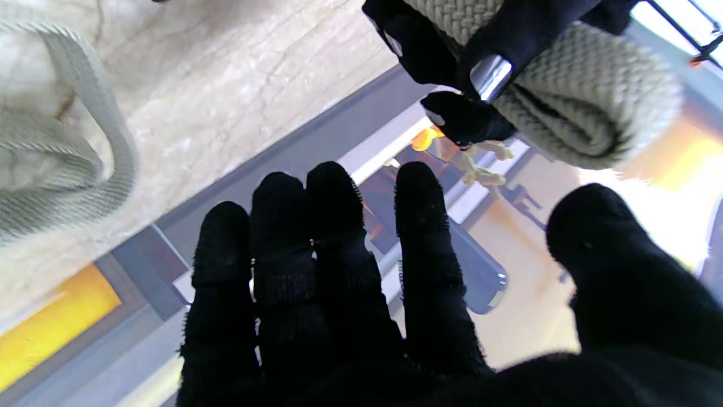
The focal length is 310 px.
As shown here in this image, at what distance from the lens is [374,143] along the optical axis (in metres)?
0.506

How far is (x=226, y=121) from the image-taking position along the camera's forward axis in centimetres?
34.0

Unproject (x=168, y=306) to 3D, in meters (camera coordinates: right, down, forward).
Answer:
(-0.227, 0.121, 0.360)

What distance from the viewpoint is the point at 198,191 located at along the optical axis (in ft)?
1.383

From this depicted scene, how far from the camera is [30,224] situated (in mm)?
182

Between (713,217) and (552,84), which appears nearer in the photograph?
(552,84)

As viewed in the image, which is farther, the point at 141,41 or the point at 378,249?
the point at 378,249

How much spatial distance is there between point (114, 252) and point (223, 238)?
0.382 m

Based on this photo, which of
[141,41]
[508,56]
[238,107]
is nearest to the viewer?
[508,56]

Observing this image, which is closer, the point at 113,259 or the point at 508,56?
the point at 508,56

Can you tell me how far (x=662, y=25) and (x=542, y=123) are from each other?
106.2 centimetres

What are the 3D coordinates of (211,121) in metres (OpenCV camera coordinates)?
(-0.157, -0.085, 0.322)

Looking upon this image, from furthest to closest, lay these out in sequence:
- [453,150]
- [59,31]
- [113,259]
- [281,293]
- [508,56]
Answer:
[453,150], [113,259], [59,31], [508,56], [281,293]

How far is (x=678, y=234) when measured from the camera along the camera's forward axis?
572 millimetres

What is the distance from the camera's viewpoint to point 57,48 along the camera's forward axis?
0.534 ft

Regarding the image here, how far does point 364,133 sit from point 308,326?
1.490 feet

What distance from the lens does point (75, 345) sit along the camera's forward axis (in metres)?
0.328

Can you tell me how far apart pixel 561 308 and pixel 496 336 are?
4.94 inches

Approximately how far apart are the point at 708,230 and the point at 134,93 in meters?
0.940

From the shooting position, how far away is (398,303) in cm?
40.4

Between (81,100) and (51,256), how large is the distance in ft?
0.714

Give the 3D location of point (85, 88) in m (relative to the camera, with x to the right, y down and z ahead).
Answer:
(-0.159, -0.066, 0.175)

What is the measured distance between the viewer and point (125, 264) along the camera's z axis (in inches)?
14.65
